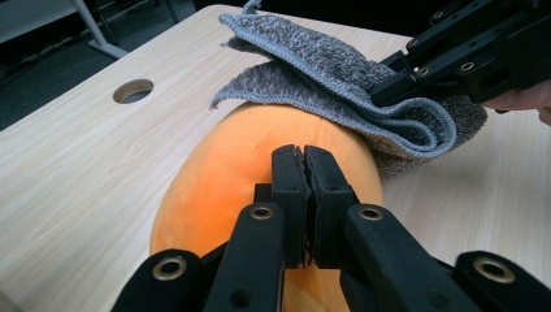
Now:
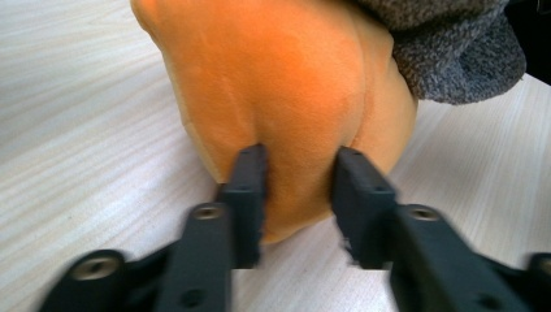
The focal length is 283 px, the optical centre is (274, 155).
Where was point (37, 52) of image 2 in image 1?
[80, 217]
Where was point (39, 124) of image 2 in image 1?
[97, 284]
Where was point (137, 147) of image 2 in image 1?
hidden
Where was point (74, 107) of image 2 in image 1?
[118, 259]
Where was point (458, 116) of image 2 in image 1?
hidden
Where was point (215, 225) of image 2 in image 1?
on the gripper
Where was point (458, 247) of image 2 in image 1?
on the gripper
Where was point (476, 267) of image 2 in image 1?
on the gripper
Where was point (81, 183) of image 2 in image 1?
out of view
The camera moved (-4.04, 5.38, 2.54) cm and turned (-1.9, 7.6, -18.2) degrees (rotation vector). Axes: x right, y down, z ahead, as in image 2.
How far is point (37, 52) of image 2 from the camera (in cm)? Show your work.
Same point in image 1: (80, 217)
Lens distortion: small
Without the rotation = (80, 217) rotated by (1.9, -7.6, 18.2) degrees = (10, 137)
Disparity in y = 137 - 52 = 85 px
Pixels from centre = 137 - 155 = -18 px
Depth = (focal length * move down - pixels from centre * move ahead) / disparity = (283 * 5.38 - (-18) * 2.54) / 85 = (1522.54 - (-45.72)) / 85 = 1568.26 / 85 = 18.5 cm
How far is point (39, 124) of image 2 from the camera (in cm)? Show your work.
Same point in image 1: (97, 284)
Lens distortion: small
Without the rotation = (97, 284) rotated by (1.9, -7.6, 18.2) degrees = (8, 213)
Disparity in y = 213 - 124 = 89 px
Pixels from centre = 213 - 155 = 58 px
Depth = (focal length * move down - pixels from centre * move ahead) / disparity = (283 * 5.38 - 58 * 2.54) / 89 = (1522.54 - 147.32) / 89 = 1375.22 / 89 = 15.5 cm
